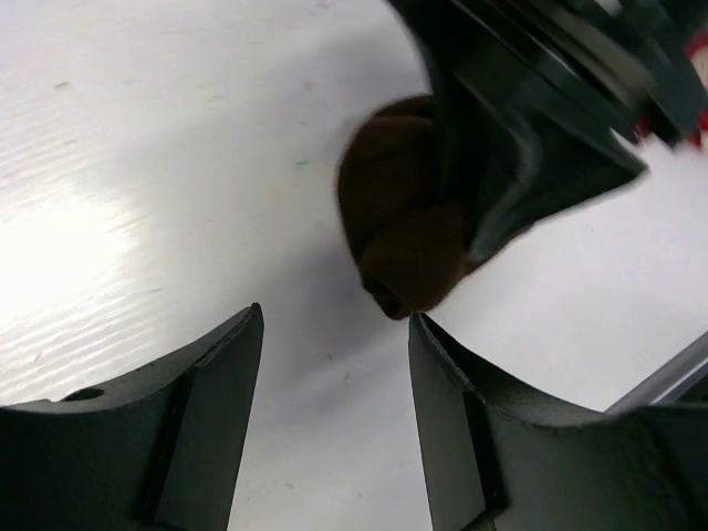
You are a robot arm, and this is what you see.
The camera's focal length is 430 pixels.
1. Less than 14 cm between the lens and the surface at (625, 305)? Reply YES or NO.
NO
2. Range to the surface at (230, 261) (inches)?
approx. 7.9 in
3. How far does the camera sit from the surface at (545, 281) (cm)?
approx. 26.1 cm
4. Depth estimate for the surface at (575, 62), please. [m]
approx. 0.091 m
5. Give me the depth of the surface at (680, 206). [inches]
approx. 11.8 in
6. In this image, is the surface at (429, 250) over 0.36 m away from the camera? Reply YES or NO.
NO
